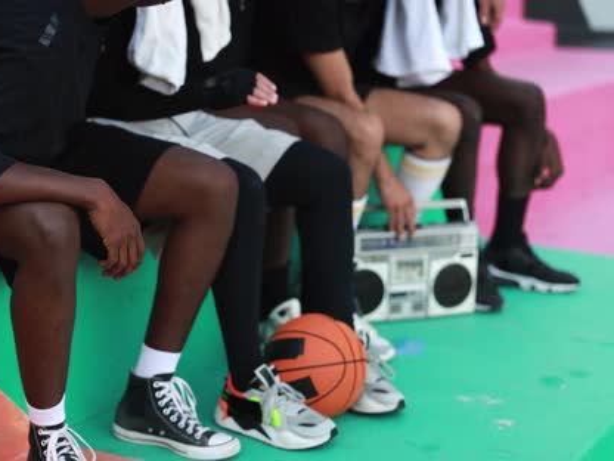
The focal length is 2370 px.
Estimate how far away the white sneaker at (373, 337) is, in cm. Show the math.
Opposite edges: (353, 316), (395, 355)
True size across the line of sight ~ 13.3 cm
Apparent size = sqrt((395 - 353)**2 + (355 - 316)**2) = 57 px
Distance from the camera = focal length * true size / apparent size = 2370 * 13.3 / 57 = 553.0 cm
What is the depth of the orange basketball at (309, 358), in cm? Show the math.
Opposite edges: (276, 328), (355, 403)
True size across the line of sight ~ 21.5 cm
Apparent size = sqrt((355 - 276)**2 + (403 - 328)**2) = 109 px
Distance from the camera = focal length * true size / apparent size = 2370 * 21.5 / 109 = 467.5 cm
